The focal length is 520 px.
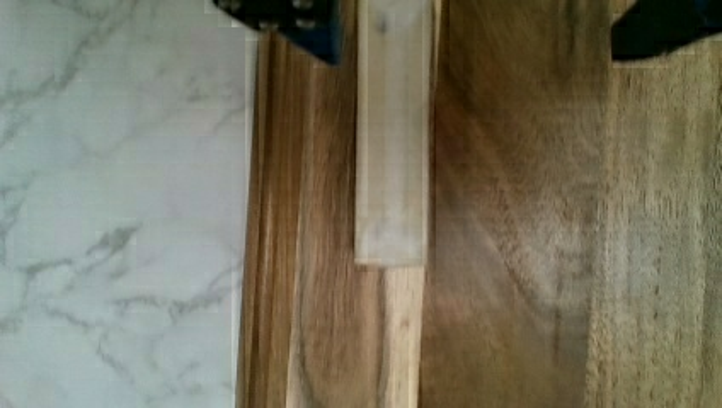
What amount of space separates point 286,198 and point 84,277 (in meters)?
0.139

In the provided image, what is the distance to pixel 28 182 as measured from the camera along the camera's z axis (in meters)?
0.316

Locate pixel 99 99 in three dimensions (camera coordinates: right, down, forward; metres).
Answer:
(-0.156, -0.058, 0.306)

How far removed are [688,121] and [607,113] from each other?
33mm

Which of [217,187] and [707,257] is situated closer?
[707,257]

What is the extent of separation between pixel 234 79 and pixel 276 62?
0.111ft

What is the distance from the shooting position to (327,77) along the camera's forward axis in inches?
10.19

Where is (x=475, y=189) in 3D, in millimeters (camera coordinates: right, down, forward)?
(49, -4, 242)

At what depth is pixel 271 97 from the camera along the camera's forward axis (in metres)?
0.267

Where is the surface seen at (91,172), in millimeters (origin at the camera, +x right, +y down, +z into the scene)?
(-161, -15, 307)

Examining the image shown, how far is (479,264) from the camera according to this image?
0.796 feet

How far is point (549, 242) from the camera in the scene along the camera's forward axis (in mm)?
237

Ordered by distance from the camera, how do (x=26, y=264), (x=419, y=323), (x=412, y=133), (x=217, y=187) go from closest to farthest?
1. (x=412, y=133)
2. (x=419, y=323)
3. (x=217, y=187)
4. (x=26, y=264)

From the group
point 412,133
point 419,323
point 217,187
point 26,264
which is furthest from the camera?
point 26,264

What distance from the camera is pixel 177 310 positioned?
0.963 feet

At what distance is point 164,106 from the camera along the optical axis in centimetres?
29.6

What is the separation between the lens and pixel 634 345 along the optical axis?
23.0 centimetres

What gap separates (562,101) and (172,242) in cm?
21.6

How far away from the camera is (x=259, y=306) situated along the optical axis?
269 mm

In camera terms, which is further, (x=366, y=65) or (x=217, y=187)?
(x=217, y=187)

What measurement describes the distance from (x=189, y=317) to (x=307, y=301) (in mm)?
76

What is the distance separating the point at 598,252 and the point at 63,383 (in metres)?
0.303

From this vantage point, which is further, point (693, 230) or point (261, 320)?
point (261, 320)
